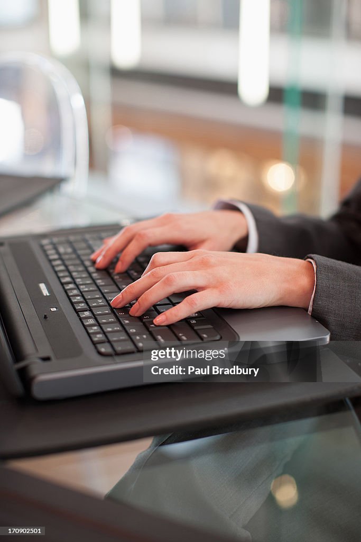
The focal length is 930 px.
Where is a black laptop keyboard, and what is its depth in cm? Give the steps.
Position in the image: (105, 288)
Opposite edges: (40, 243), (212, 340)
Size in the image = √((212 - 40)² + (340 - 243)²) = 197 px
True size ≈ 18.5 cm
Depth = focal length × true size / size in the image = 930 × 18.5 / 197 = 87.3 cm
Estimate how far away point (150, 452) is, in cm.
75.6
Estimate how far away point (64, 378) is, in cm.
75.5
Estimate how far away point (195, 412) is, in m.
0.757
